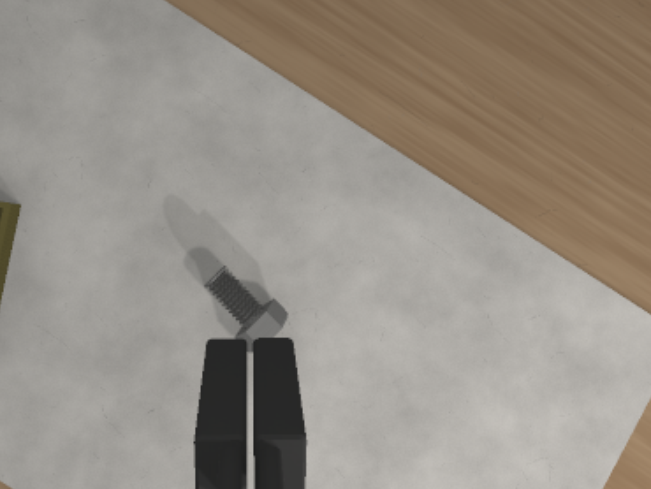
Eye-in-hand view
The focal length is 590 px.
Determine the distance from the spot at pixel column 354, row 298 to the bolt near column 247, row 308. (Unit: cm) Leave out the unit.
7.8

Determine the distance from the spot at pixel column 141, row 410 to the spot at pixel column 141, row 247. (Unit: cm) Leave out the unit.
10.7

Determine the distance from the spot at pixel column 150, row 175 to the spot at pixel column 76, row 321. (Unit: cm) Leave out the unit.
10.8

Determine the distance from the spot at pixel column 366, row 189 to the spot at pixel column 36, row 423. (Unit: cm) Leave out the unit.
26.8

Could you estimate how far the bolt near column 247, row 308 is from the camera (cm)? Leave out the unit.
37.7

